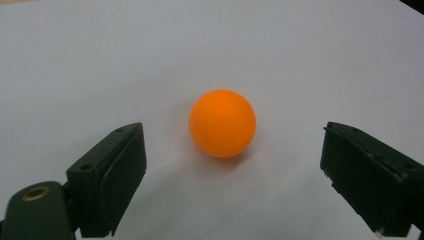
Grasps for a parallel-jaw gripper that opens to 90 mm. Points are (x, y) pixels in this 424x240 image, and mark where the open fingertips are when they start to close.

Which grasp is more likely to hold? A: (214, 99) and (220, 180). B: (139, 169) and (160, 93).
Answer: A

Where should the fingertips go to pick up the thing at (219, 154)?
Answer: [[166, 126], [266, 146]]

